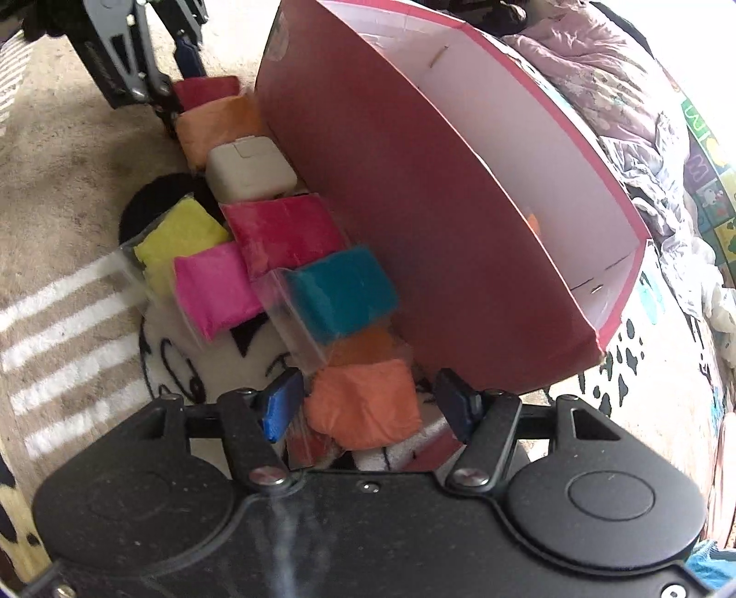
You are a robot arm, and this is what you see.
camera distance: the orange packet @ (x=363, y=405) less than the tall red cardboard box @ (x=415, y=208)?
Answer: yes
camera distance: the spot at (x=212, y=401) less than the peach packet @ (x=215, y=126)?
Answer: yes
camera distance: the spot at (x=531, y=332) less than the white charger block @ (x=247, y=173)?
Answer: yes
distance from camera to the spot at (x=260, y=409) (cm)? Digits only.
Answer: 9.0
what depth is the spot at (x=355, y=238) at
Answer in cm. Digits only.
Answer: 18.8
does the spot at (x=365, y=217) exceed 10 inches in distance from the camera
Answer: no
